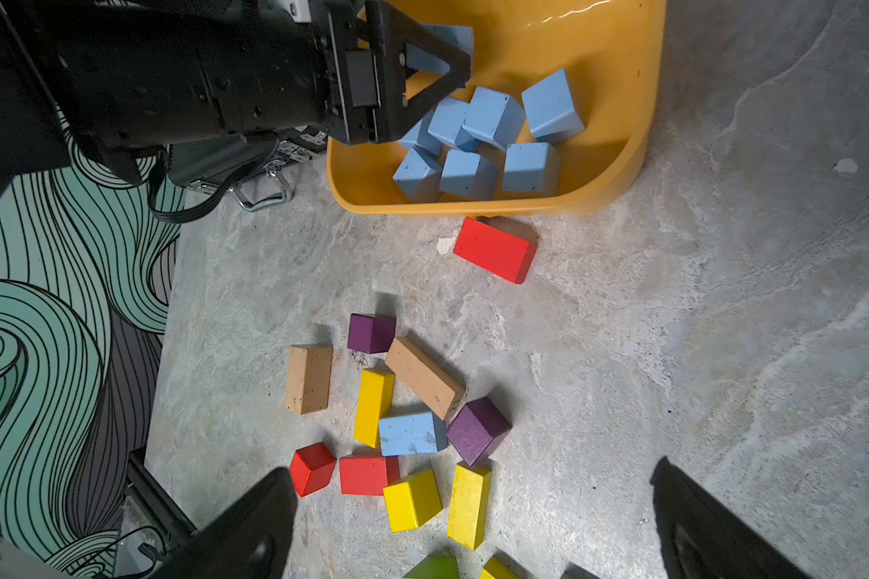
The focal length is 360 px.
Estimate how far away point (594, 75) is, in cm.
25.3
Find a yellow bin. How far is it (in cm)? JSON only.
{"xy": [550, 16], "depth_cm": 27.2}
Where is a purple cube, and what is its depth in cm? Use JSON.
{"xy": [475, 433], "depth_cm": 24.5}
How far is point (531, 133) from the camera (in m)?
0.271
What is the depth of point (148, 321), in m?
0.630
